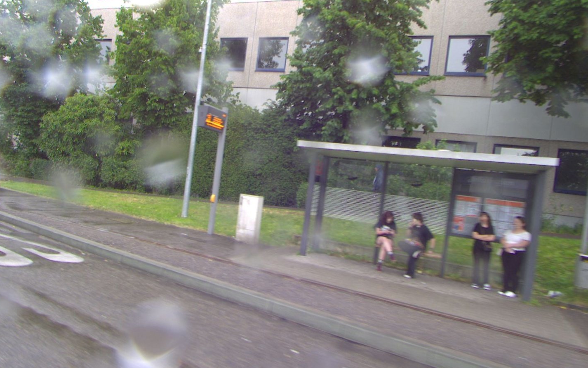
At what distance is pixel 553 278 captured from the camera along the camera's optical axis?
920 centimetres

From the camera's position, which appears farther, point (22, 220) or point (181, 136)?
point (181, 136)

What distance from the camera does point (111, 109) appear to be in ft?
69.7

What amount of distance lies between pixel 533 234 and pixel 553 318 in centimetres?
149

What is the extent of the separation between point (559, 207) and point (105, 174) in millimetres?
20332

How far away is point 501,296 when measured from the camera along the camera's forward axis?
8.09m

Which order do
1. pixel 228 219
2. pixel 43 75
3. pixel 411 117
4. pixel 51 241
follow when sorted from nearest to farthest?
1. pixel 51 241
2. pixel 228 219
3. pixel 411 117
4. pixel 43 75

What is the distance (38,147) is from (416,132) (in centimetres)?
2030

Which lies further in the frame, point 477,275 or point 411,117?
point 411,117

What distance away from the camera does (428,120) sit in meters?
17.3

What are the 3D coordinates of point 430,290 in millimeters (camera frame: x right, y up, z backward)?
(2525, -1904, -7740)

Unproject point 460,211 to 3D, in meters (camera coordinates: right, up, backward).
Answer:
(3.58, -0.58, -9.07)

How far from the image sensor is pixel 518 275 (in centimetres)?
810

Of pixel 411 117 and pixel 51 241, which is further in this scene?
pixel 411 117

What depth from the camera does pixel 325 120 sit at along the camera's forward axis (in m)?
17.0

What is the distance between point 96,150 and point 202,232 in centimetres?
1164

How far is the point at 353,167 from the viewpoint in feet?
54.0

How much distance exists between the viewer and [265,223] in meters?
12.3

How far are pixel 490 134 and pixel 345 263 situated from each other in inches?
497

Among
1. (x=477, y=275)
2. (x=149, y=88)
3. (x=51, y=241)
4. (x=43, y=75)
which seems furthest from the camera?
(x=43, y=75)

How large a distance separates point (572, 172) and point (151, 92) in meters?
21.7

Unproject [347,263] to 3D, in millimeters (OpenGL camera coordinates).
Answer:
(1210, -1743, -9318)

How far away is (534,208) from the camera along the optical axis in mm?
8465
